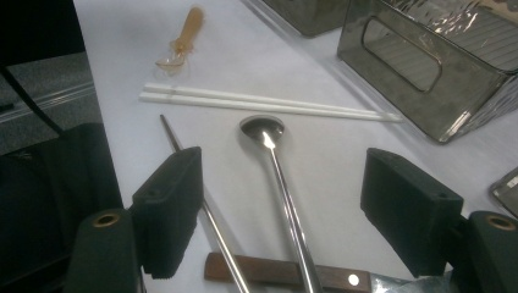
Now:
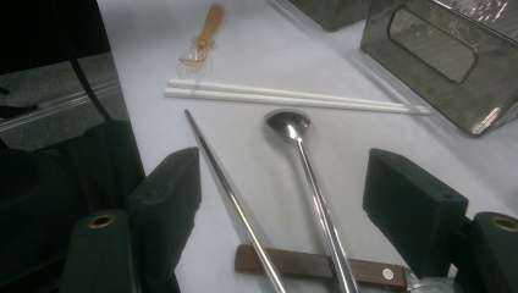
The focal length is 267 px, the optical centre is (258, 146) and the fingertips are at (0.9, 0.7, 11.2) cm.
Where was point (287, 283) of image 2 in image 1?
[255, 290]
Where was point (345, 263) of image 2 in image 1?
[313, 269]
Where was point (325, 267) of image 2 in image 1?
[294, 274]
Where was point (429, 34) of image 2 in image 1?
[399, 45]
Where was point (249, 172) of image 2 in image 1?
[223, 179]
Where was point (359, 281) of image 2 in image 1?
[325, 287]
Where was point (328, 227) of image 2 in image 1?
[296, 234]
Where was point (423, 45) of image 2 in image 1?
[394, 55]
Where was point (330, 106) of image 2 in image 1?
[305, 113]
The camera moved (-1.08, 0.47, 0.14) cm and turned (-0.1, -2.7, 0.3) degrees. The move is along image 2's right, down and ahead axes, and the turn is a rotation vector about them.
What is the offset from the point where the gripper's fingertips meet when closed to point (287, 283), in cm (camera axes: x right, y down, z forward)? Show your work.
Same point in image 1: (255, 290)
Lens distortion: small
Corrected for the turn = (255, 290) rotated by (0.1, 2.7, -0.3) degrees = (268, 289)
Shift in x = 268 - 287 = -19 px
Pixels from centre = 268 - 258 = 10 px
Depth = (focal length * move right - pixels from centre * move ahead) / shift = (267 * (-1.08) - 10 * 0.14) / (-19) = (-288.36 - 1.4) / (-19) = -289.76 / (-19) = 15.3 cm
Right of the camera = (x - centre x) * depth / focal length = (287 - 258) * 15.3 / 267 = 1.7 cm
Down from the camera = (y - centre y) * depth / focal length = (283 - 146) * 15.3 / 267 = 7.9 cm
Offset = (right, down, depth) - fingertips = (1.7, 7.9, 15.3) - (0.9, 0.7, 11.2) = (0.8, 7.2, 4.1) cm
Is that point where the fingertips would close? no
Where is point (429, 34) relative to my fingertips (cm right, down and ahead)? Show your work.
Same point in image 1: (399, 45)
Lens distortion: small
Corrected for the turn = (399, 45) rotated by (0.1, 2.7, -0.3) degrees = (415, 41)
Shift in x = 415 - 429 = -14 px
Pixels from centre = 415 - 258 = 157 px
Depth = (focal length * move right - pixels from centre * move ahead) / shift = (267 * (-1.08) - 157 * 0.14) / (-14) = (-288.36 - 21.98) / (-14) = -310.34 / (-14) = 22.2 cm
Right of the camera ≈ 14.4 cm
Down from the camera ≈ -9.4 cm
Offset = (right, down, depth) - fingertips = (14.4, -9.4, 22.2) - (0.9, 0.7, 11.2) = (13.5, -10.1, 11.0) cm
Is that point where the fingertips would close? no
